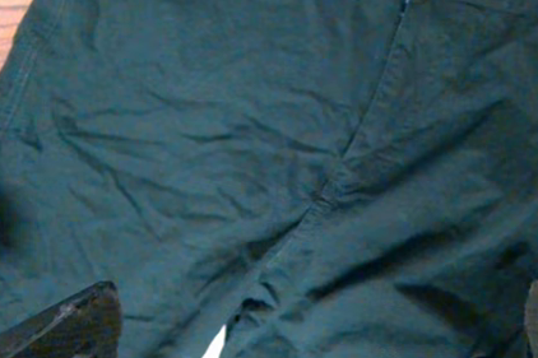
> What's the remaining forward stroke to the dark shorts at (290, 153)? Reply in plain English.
Around 24 cm to go.
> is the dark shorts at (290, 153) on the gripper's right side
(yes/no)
no
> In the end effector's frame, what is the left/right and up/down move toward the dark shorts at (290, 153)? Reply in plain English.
It's 2 cm left and 6 cm down.
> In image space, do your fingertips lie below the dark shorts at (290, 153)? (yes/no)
Yes.
